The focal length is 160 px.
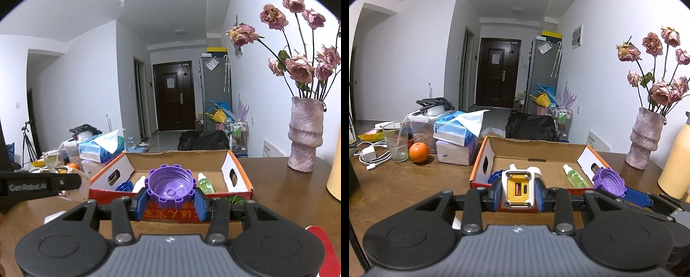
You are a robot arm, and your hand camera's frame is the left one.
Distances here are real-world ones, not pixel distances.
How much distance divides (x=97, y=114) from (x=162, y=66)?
8.761 ft

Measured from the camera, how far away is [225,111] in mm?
2133

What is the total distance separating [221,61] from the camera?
2.48m

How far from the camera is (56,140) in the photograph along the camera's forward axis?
3038 mm

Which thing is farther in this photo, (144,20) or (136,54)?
(136,54)

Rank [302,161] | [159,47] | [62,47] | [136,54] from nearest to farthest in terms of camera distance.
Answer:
[302,161], [62,47], [136,54], [159,47]

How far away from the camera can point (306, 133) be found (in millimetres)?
348

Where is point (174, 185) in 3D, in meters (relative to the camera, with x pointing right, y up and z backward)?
(0.004, -0.032, -0.156)

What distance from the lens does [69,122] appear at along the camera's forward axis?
2.83 meters

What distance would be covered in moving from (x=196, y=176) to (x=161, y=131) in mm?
4479

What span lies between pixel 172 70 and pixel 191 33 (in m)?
1.30

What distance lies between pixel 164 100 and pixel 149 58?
142.5cm

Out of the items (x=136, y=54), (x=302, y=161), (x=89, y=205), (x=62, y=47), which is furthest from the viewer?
(x=136, y=54)

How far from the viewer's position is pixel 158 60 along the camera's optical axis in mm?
4159

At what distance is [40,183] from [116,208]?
60mm

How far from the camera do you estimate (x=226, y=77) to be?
2.57 m

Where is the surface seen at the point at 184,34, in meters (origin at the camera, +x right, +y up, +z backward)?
(0.319, 3.056, -3.204)

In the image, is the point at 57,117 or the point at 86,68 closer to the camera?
the point at 86,68

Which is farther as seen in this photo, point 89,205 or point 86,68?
point 86,68

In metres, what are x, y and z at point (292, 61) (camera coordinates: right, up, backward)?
(0.271, 0.206, -0.231)

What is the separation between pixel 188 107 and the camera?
4544 millimetres

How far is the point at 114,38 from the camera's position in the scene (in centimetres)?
217.3

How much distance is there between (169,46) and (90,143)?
452.3cm
